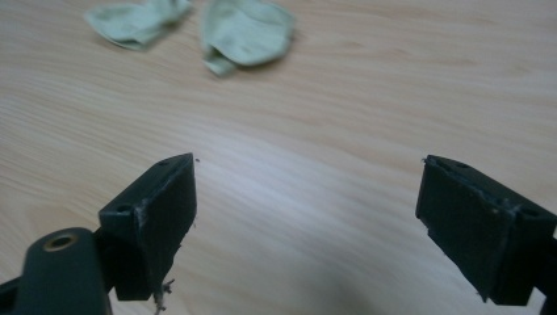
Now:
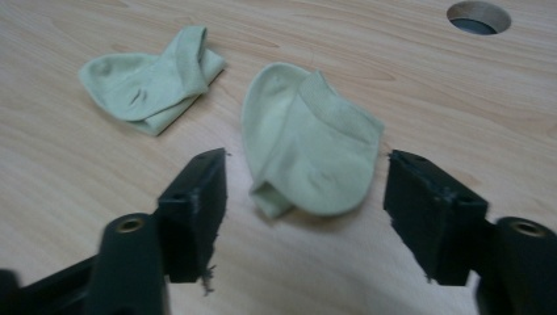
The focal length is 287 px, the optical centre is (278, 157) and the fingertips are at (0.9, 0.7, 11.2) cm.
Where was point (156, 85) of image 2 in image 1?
[141, 20]
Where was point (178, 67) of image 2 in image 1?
[155, 8]
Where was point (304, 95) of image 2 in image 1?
[246, 11]
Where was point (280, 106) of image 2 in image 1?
[229, 22]
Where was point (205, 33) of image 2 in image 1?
out of view
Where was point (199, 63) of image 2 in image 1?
[171, 2]
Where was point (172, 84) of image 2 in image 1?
[152, 17]
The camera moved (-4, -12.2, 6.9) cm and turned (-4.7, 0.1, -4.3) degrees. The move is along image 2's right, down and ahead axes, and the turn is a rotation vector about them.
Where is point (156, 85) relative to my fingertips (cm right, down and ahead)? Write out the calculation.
Match in image 1: (141, 20)
Lens distortion: small
Without the rotation = (141, 20) rotated by (4.7, -0.1, 4.3) degrees = (146, -21)
Shift in y = -21 - 85 = -106 px
Pixels from centre = -21 - 157 = -178 px
Depth = (focal length × move down - pixels from centre × move ahead) / shift = (287 × (-12.2) - (-178) × 6.9) / (-106) = (-3501.4 - (-1228.2)) / (-106) = -2273.2 / (-106) = 21.4 cm
Right of the camera = (x - centre x) × depth / focal length = (156 - 278) × 21.4 / 287 = -9.1 cm
Down from the camera = (y - centre y) × depth / focal length = (85 - 157) × 21.4 / 287 = -5.4 cm
Offset = (right, down, depth) - fingertips = (-9.1, -5.4, 21.4) - (0.9, 0.7, 11.2) = (-10.0, -6.1, 10.2) cm
Would closing now pinch that exact spot? no
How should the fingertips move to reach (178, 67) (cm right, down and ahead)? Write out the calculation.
Match in image 1: (155, 8)
Lens distortion: small
Without the rotation = (155, 8) rotated by (4.7, -0.1, 4.3) degrees = (161, -33)
Shift in y = -33 - 67 = -100 px
Pixels from centre = -33 - 157 = -190 px
Depth = (focal length × move down - pixels from centre × move ahead) / shift = (287 × (-12.2) - (-190) × 6.9) / (-100) = (-3501.4 - (-1311)) / (-100) = -2190.4 / (-100) = 21.9 cm
Right of the camera = (x - centre x) × depth / focal length = (178 - 278) × 21.9 / 287 = -7.6 cm
Down from the camera = (y - centre y) × depth / focal length = (67 - 157) × 21.9 / 287 = -6.9 cm
Offset = (right, down, depth) - fingertips = (-7.6, -6.9, 21.9) - (0.9, 0.7, 11.2) = (-8.5, -7.6, 10.7) cm
Would closing now pinch that exact spot? no
